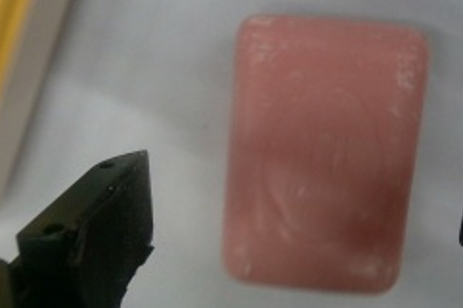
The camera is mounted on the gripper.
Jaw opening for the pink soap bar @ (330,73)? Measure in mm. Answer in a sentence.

The pink soap bar @ (330,73) has a width of 50 mm.

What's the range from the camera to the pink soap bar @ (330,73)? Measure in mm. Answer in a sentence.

The z-distance from the camera to the pink soap bar @ (330,73) is 106 mm.

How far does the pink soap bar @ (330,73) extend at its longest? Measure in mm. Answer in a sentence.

Taking its longest dimension, the pink soap bar @ (330,73) measures about 74 mm.

